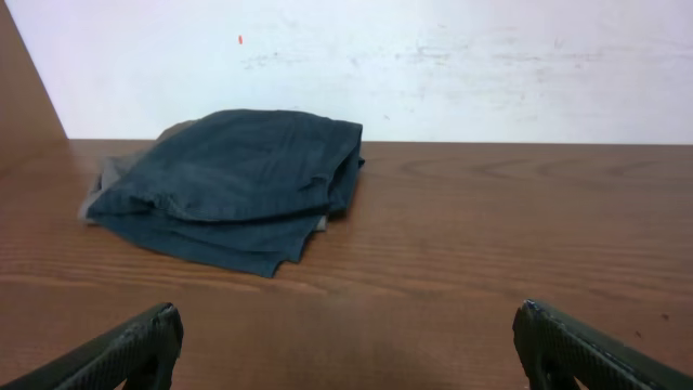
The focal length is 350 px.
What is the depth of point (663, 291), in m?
0.313
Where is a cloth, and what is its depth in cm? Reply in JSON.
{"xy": [220, 200], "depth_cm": 36.0}
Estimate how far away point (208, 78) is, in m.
0.547
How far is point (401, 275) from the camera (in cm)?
33.3
